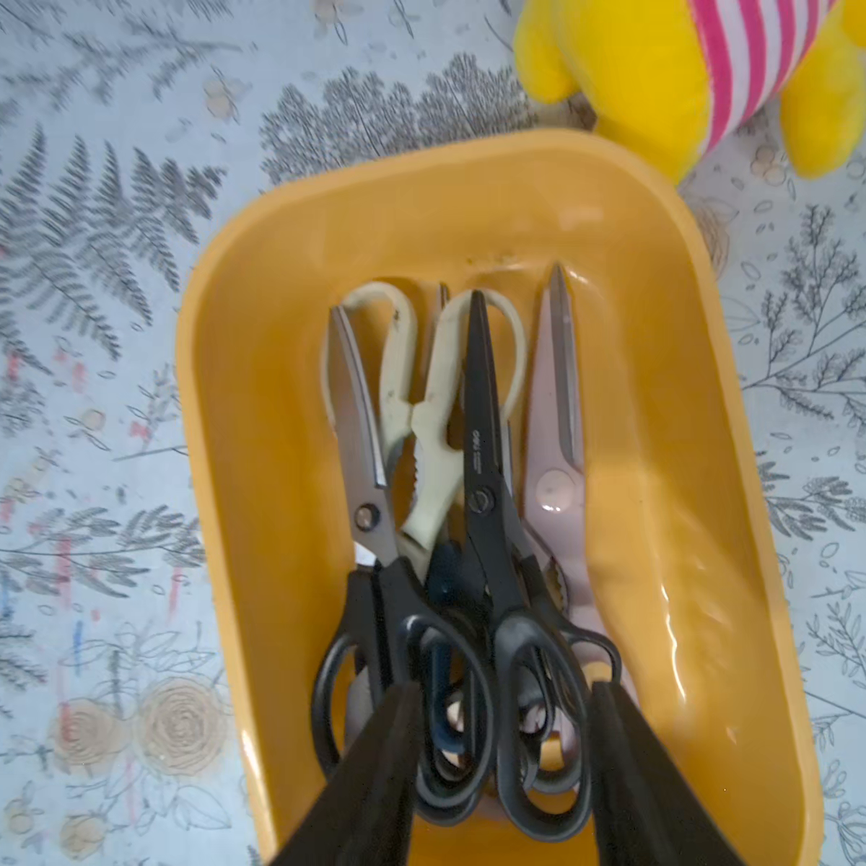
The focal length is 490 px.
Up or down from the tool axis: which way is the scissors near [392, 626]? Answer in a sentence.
The gripper should go down.
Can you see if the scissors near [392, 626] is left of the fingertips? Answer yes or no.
Yes.
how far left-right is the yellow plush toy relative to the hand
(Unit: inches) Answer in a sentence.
I'd say 2.0 inches to the right.
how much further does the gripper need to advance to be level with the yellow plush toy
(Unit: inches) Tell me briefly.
About 4.6 inches, forward only.
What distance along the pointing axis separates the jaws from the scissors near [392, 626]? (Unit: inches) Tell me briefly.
2.1 inches more.
